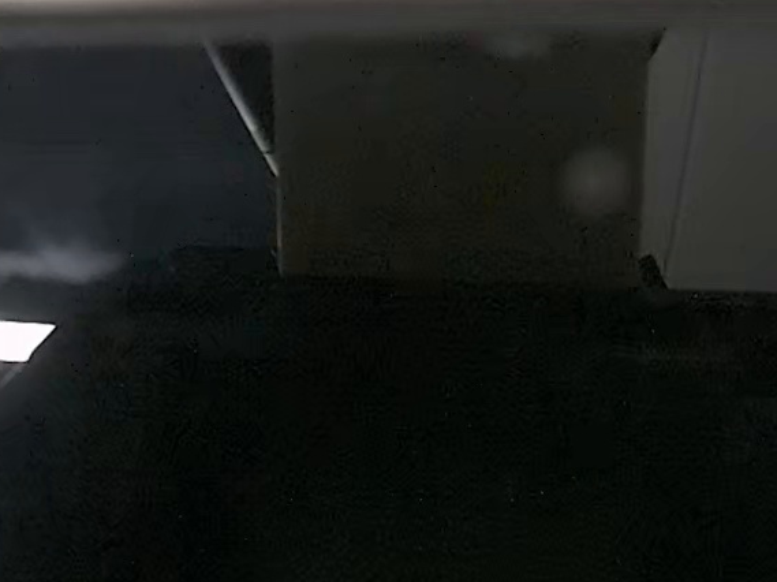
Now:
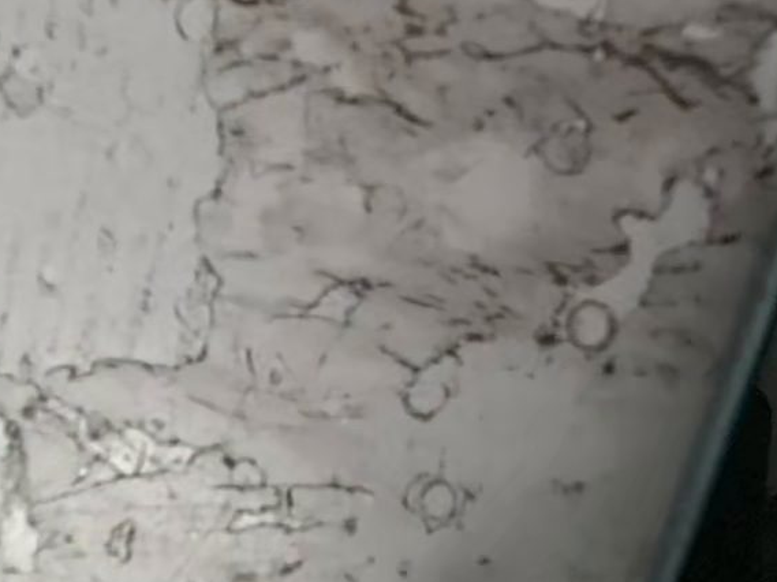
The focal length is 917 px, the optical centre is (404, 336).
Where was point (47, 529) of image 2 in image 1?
out of view
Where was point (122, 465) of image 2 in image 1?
out of view
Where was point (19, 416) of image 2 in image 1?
out of view
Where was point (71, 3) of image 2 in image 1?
out of view
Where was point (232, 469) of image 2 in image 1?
out of view
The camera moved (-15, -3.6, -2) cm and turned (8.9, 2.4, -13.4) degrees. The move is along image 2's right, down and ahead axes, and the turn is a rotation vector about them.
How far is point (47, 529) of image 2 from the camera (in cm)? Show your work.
In image 1: out of view, so can't triangulate
Depth by eye ≈ 11.6 cm
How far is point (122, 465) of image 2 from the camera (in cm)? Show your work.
In image 1: out of view, so can't triangulate
Depth by eye ≈ 11.3 cm
